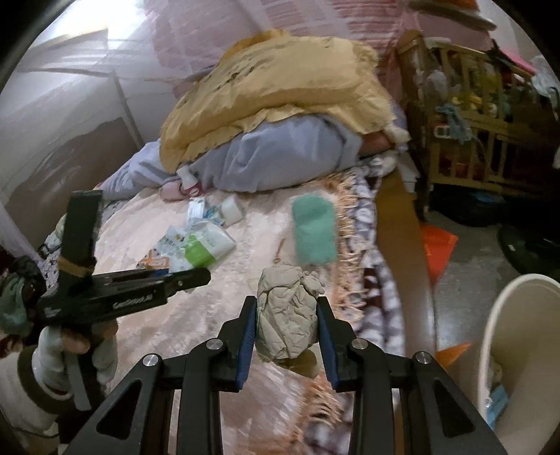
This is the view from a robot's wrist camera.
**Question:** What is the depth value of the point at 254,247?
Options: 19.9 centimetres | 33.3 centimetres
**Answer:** 33.3 centimetres

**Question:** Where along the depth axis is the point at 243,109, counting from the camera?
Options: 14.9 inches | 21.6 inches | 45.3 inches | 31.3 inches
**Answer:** 14.9 inches

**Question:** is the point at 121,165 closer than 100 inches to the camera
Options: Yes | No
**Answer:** Yes

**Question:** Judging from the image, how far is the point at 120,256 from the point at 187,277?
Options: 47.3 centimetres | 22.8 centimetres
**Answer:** 47.3 centimetres

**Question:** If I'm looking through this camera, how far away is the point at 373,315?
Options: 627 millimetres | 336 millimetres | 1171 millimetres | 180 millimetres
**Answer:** 180 millimetres

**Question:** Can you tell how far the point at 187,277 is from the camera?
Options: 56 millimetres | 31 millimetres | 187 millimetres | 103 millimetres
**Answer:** 187 millimetres

